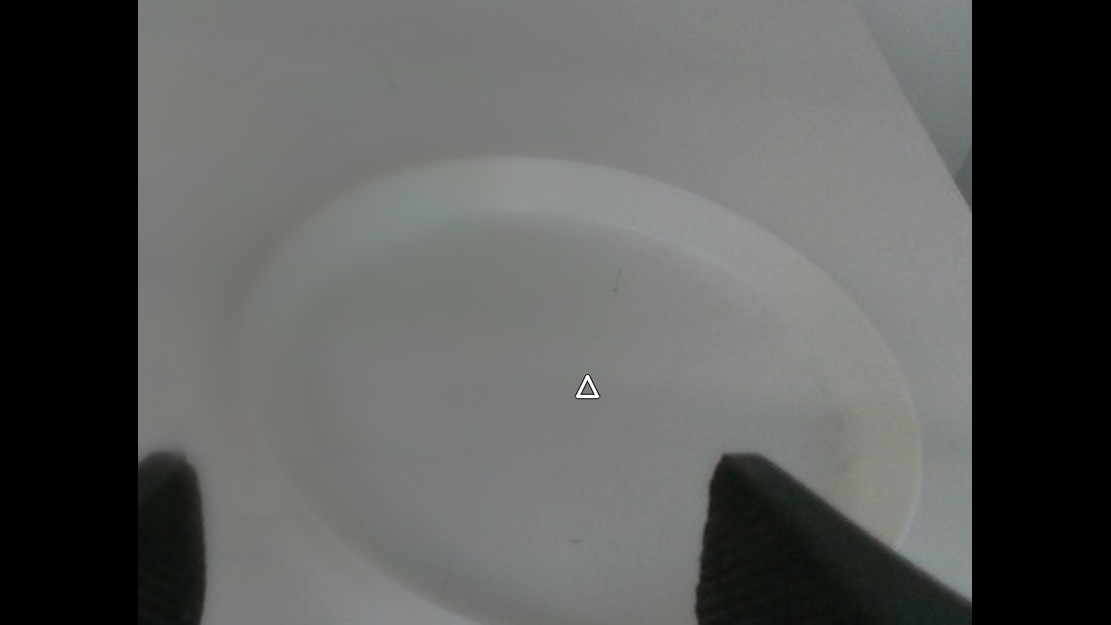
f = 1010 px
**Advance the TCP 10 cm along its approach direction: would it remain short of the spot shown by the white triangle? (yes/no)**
Yes

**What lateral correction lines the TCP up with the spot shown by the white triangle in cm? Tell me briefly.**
Probably 4.6 cm right.

